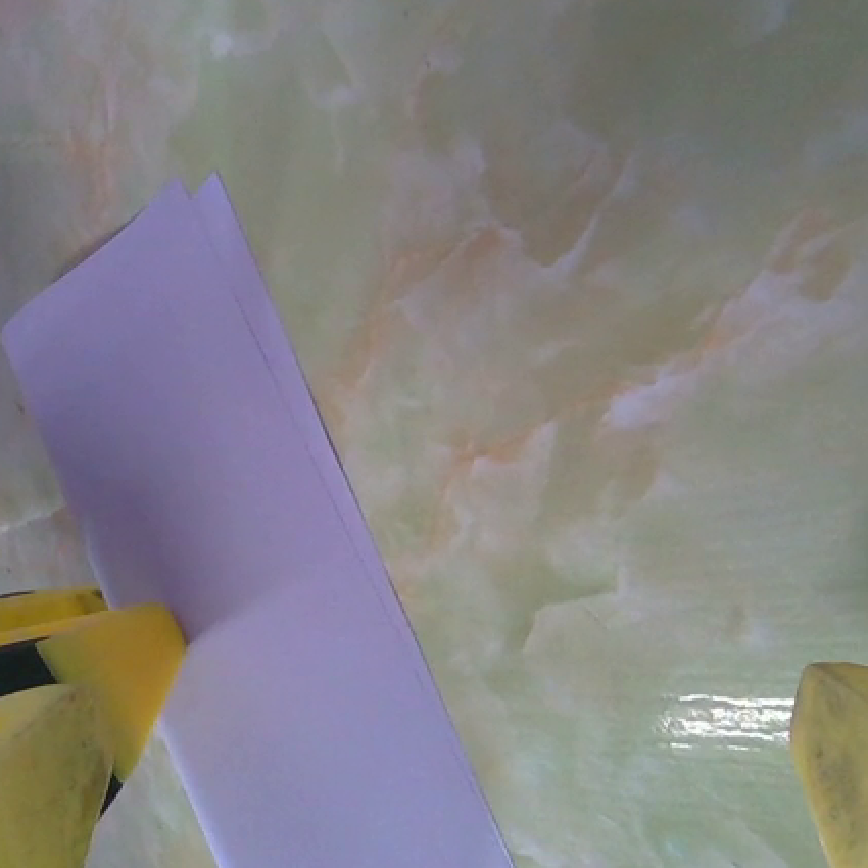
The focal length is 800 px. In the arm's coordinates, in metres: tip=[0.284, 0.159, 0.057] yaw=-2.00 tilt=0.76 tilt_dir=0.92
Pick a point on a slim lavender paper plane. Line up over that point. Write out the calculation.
Slim lavender paper plane: at (319, 756)
Going straight down, the gripper lands at: (640, 570)
Offset right in the picture ≈ -0.085 m
Offset up in the picture ≈ -0.081 m
Picture right, in the arm's axes = (cos(yaw), sin(yaw)) = (cos(-2.00), sin(-2.00)) = (-0.416, -0.909)
Picture up, in the arm's axes = (-sin(yaw), cos(yaw)) = (0.909, -0.416)
Move = offset right × picture right + offset up × picture up = -0.085 × (-0.416, -0.909) + (-0.081) × (0.909, -0.416) = (-0.038, 0.111) m
Goal = tip + move = (0.284, 0.159) + (-0.038, 0.111) = (0.246, 0.270) m
Length of the move = √((-0.038)² + 0.111²) = 0.117 m
Lined up already (within 0.02 m)? 0.117 ≥ 0.02, so no
